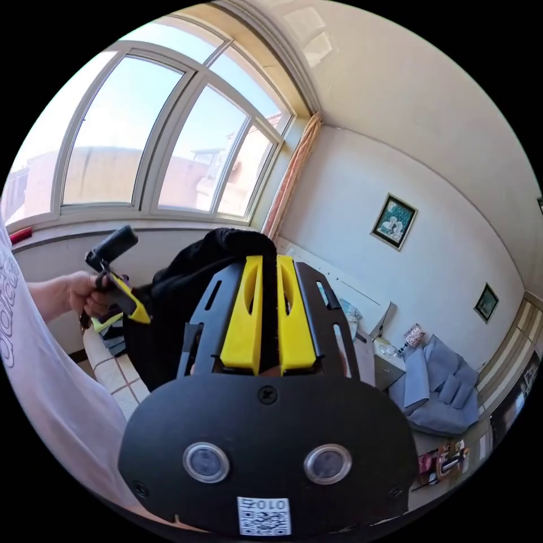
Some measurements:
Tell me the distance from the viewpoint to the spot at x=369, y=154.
146.8 cm or so.
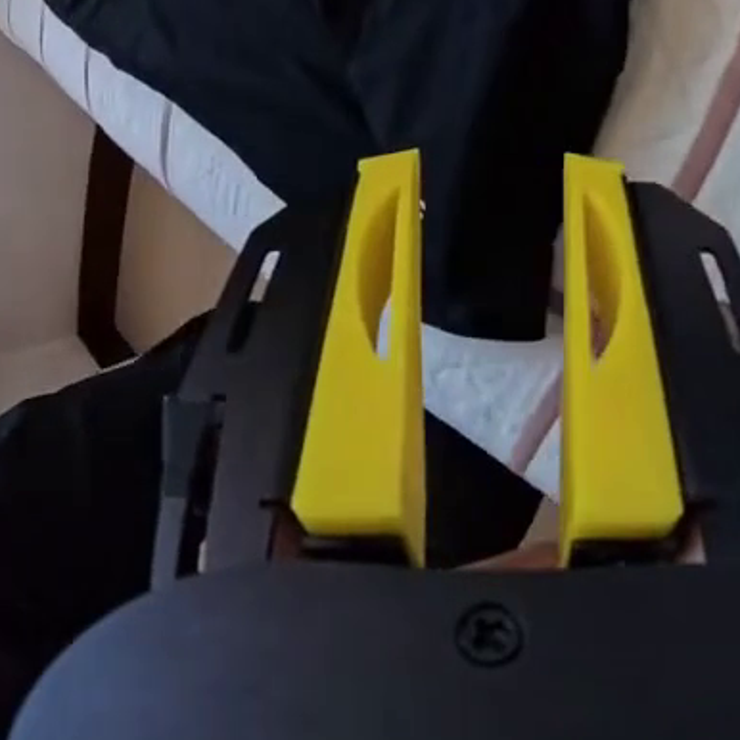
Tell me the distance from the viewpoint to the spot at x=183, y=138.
39.1 cm or so.
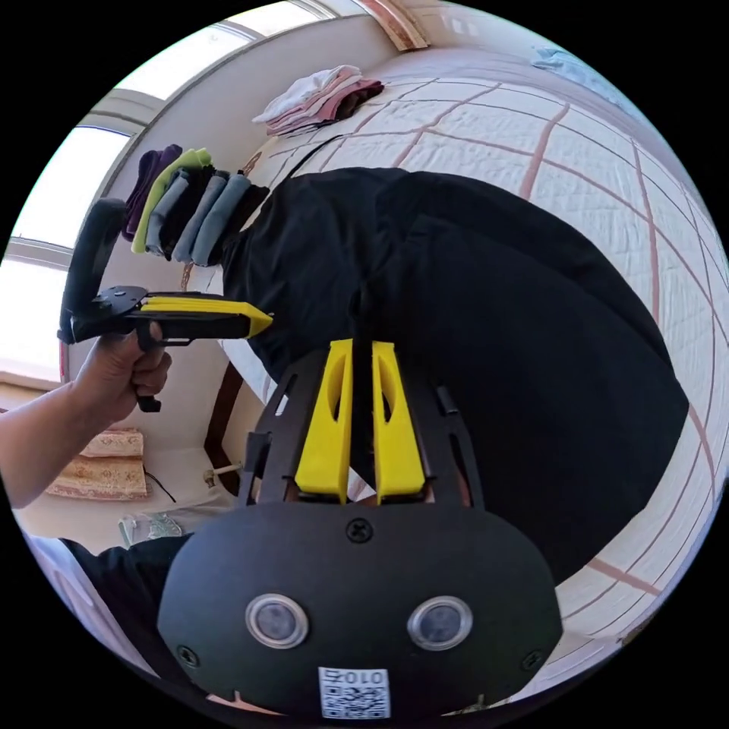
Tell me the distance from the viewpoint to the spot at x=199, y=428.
111.9 cm or so.
